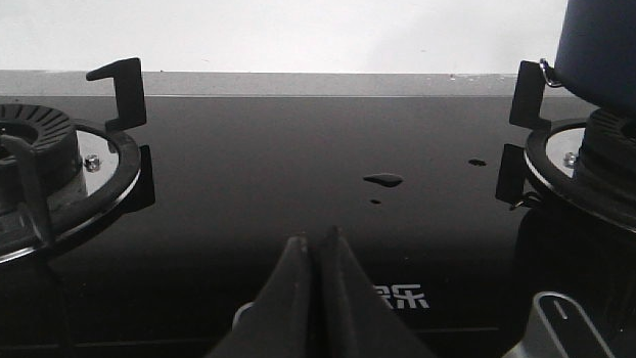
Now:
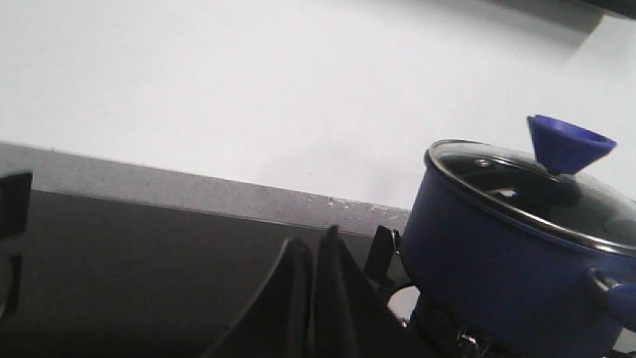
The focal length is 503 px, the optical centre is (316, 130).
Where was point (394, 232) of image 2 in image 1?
[542, 64]
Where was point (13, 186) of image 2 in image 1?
[124, 73]
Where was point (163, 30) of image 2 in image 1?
out of view
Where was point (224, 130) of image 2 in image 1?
[322, 18]
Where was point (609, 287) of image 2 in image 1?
out of view
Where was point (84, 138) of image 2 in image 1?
[187, 52]
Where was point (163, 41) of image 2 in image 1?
out of view
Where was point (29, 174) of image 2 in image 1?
[136, 59]
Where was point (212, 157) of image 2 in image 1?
[315, 50]
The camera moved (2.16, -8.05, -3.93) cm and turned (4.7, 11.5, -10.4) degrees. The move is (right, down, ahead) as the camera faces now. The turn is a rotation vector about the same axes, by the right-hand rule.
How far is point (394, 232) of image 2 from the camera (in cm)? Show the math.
Same point in image 1: (542, 64)
Lens distortion: small
With the camera's turn undone = (542, 64) rotated by (-4.7, -11.5, 10.4) degrees = (433, 139)
Disparity in y = 139 − 232 = -93 px
Pixels from centre = 139 − 130 = 9 px
Depth = (focal length × move down − pixels from centre × move ahead) / disparity = (503 × (-8.05) − 9 × (-3.93)) / (-93) = (-4049.15 − (-35.37)) / (-93) = -4013.78 / (-93) = 43.2 cm
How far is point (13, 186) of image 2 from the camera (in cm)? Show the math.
Same point in image 1: (124, 73)
Lens distortion: small
With the camera's turn undone = (124, 73) rotated by (-4.7, -11.5, 10.4) degrees = (12, 64)
Disparity in y = 64 − 186 = -122 px
Pixels from centre = 64 − 130 = -66 px
Depth = (focal length × move down − pixels from centre × move ahead) / disparity = (503 × (-8.05) − (-66) × (-3.93)) / (-122) = (-4049.15 − 259.38) / (-122) = -4308.53 / (-122) = 35.3 cm
